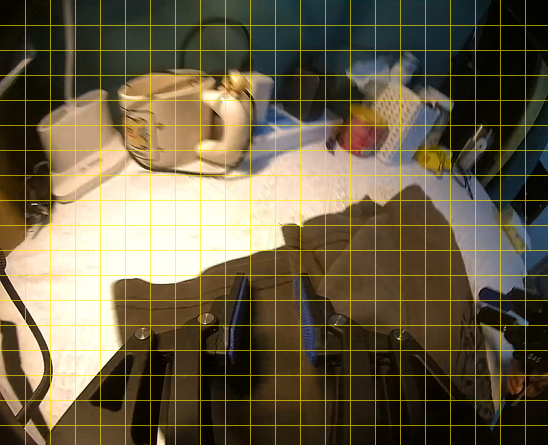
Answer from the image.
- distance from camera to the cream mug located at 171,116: 14.7 cm.
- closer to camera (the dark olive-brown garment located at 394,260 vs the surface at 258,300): The surface at 258,300.
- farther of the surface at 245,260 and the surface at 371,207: The surface at 371,207.
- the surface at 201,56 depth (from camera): 17.1 cm.
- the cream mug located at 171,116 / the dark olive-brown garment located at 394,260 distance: 22.0 cm.
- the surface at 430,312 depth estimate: 12.8 cm.
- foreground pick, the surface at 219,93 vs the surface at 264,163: The surface at 219,93.
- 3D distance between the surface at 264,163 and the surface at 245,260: 11.8 cm.
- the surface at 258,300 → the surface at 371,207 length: 14.2 cm.
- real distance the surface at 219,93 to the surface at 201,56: 9.0 cm.
